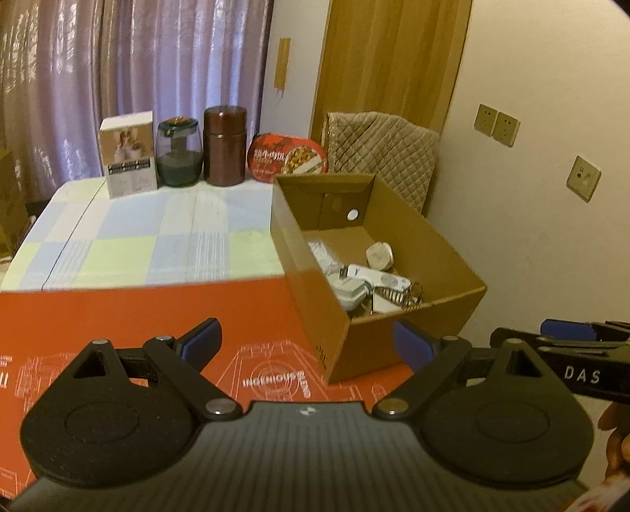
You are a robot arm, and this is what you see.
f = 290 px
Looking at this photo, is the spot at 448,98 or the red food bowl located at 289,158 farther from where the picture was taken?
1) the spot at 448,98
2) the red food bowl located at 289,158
1

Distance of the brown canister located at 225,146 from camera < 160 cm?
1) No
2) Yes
2

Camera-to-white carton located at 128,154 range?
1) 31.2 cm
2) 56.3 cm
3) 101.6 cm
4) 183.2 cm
2

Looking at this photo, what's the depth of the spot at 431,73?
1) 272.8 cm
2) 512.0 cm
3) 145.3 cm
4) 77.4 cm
4

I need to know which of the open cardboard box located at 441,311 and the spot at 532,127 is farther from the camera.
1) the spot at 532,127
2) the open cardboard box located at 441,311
1

